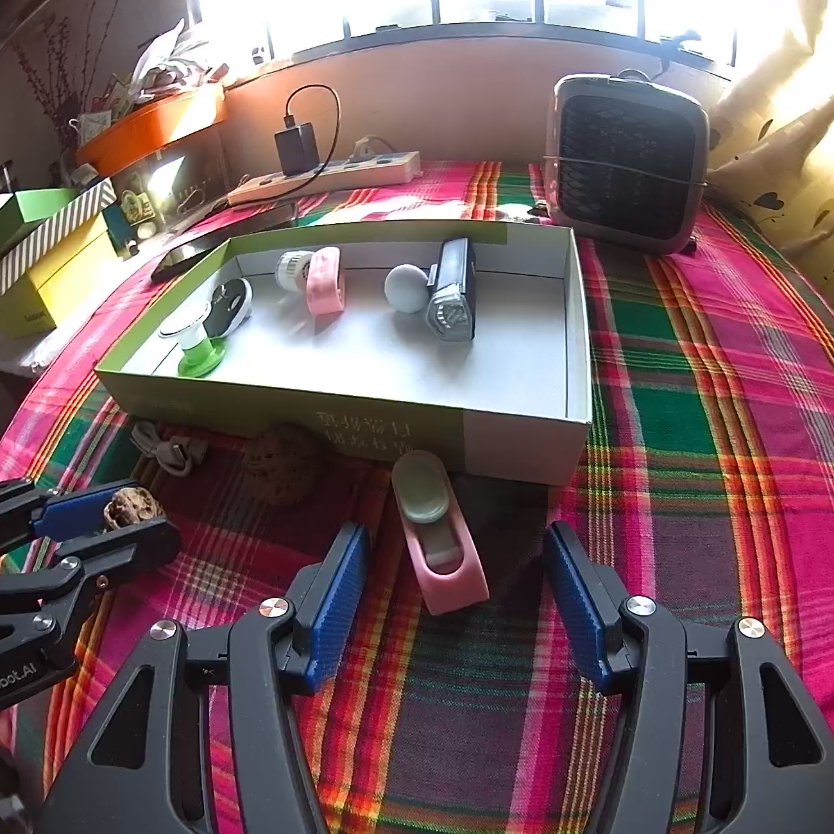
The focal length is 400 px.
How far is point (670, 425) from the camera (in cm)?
15.3
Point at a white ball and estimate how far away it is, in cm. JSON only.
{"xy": [407, 294], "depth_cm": 19.6}
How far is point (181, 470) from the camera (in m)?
0.145
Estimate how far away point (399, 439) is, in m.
0.132
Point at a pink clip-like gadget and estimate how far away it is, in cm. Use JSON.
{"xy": [446, 562], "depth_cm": 10.5}
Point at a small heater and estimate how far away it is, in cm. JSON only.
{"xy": [628, 143], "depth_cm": 19.4}
